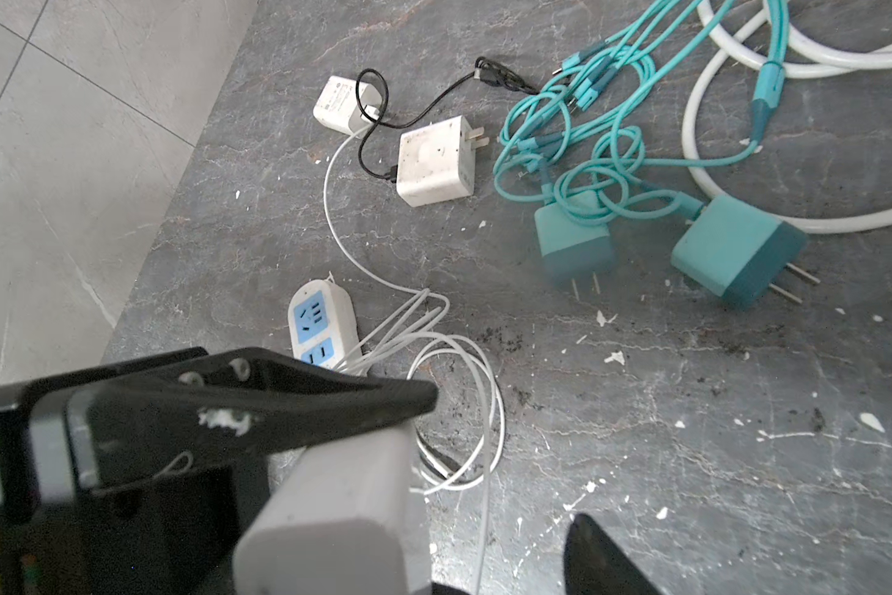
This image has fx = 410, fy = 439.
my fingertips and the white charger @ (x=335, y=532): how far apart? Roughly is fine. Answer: about 4 centimetres
